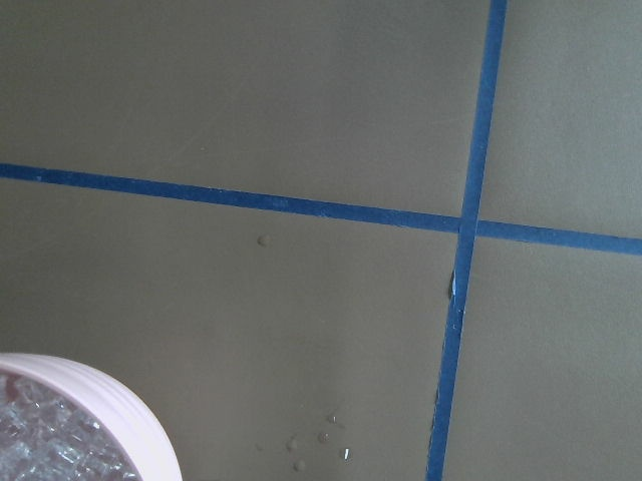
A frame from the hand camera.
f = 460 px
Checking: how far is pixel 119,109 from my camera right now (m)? From the viewpoint of this photo, pixel 119,109 is 0.312 meters away.
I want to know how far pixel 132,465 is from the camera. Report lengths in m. Pixel 132,465 sits 0.214 meters from the camera.
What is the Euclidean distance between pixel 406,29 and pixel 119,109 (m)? Measured point to point, pixel 406,29 and pixel 119,109 are 0.196 meters apart.
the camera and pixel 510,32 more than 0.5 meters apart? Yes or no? no
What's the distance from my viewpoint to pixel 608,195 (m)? The distance from the camera to pixel 608,195 is 0.288 meters.
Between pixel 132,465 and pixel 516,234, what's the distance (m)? Pixel 132,465 and pixel 516,234 sit about 0.248 meters from each other.
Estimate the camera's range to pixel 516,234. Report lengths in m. Pixel 516,234 lies at roughly 0.293 meters from the camera.
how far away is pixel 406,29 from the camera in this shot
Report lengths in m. The z-distance from the camera to pixel 406,29 is 0.296 meters.
